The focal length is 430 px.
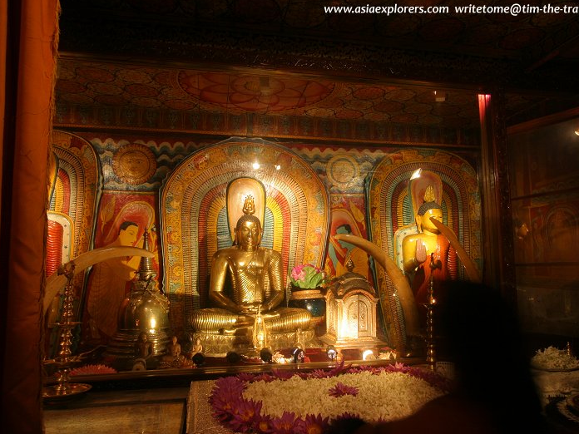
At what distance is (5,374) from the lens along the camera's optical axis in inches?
47.2

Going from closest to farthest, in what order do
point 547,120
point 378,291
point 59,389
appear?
point 59,389, point 547,120, point 378,291

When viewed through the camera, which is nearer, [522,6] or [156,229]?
[522,6]

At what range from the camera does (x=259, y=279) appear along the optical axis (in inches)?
217

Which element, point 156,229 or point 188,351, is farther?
point 156,229

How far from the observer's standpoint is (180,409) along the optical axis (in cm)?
317

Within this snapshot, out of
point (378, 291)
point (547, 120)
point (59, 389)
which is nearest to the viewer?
point (59, 389)

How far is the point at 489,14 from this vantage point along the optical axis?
341 centimetres

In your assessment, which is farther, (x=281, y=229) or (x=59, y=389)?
(x=281, y=229)

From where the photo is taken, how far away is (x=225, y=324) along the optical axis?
4.85 meters

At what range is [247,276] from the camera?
5.45 meters

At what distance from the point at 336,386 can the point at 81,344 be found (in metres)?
3.02

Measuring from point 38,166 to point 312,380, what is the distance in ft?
8.21

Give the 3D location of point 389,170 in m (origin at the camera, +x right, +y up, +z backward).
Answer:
(1.30, 0.60, -5.50)

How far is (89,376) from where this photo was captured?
3.48m

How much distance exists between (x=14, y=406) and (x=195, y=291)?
164 inches

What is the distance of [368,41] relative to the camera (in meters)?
3.69

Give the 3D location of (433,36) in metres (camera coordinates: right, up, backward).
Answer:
(1.25, 1.57, -3.69)

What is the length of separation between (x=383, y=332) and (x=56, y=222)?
12.1 ft

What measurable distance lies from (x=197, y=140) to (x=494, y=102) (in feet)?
10.9

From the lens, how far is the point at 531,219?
4.10 m

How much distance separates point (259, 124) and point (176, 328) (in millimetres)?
2562

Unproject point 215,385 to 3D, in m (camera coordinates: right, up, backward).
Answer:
(-0.53, -1.22, -3.12)
